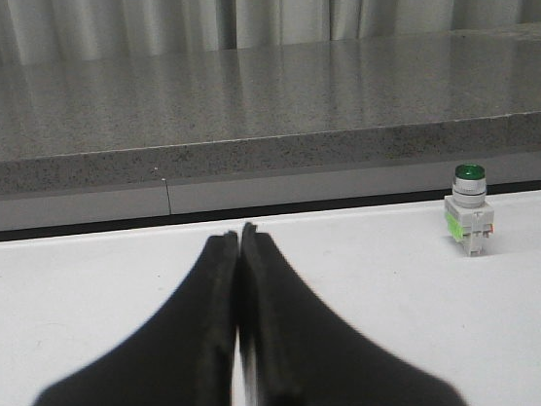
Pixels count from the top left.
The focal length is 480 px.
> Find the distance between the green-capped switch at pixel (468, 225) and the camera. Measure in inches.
The green-capped switch at pixel (468, 225) sits about 17.0in away.
